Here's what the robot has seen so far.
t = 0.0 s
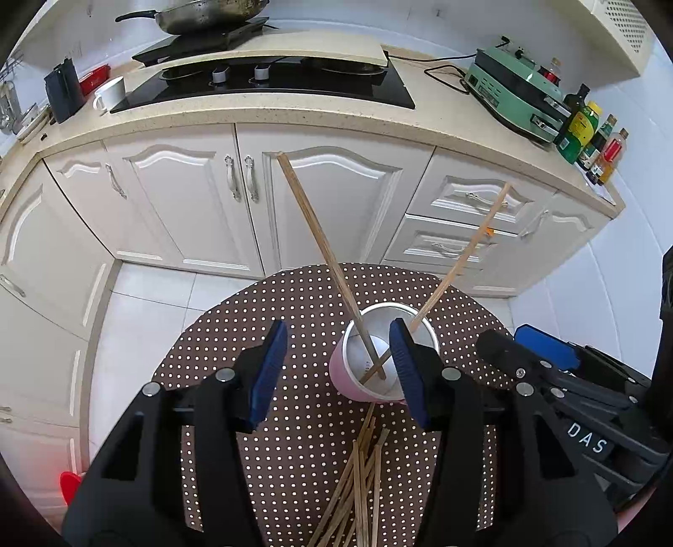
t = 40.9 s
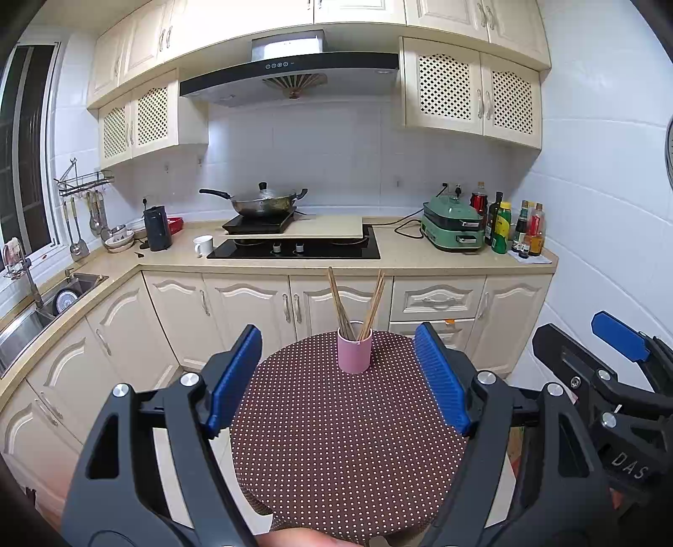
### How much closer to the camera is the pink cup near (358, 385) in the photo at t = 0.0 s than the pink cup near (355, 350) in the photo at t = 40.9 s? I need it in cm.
39.2 cm

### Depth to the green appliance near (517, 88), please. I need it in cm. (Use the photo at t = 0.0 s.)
43.2 cm

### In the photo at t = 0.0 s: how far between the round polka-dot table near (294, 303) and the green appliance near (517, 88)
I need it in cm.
72.3 cm

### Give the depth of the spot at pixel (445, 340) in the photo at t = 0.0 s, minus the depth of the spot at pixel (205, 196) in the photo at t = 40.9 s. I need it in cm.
-116.5 cm

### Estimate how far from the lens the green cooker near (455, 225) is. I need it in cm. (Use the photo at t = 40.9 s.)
102.3 cm

